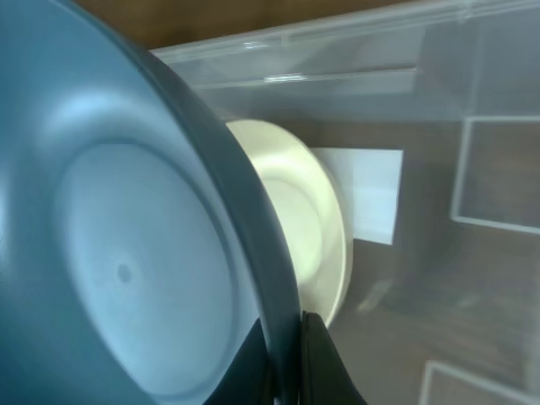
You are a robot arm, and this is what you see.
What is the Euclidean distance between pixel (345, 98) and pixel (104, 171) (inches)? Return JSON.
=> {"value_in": 8.3}
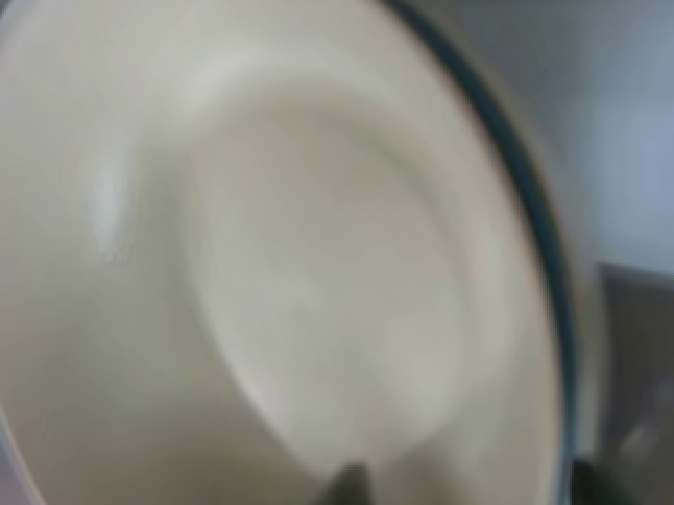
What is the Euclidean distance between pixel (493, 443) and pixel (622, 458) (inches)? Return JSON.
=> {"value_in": 1.6}
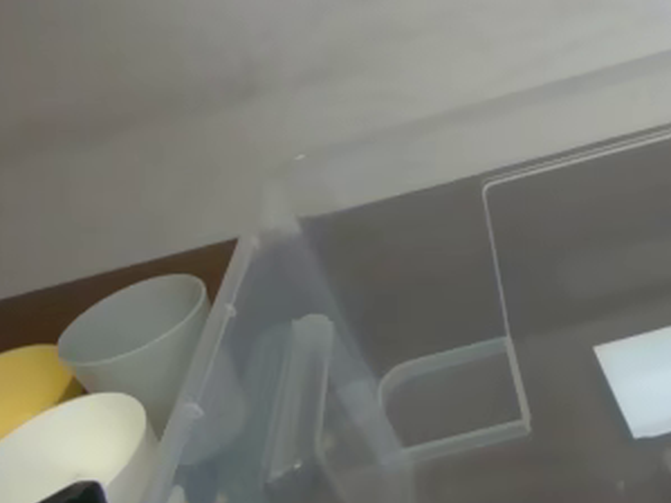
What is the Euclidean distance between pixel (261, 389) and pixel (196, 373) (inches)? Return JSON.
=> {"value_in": 1.4}
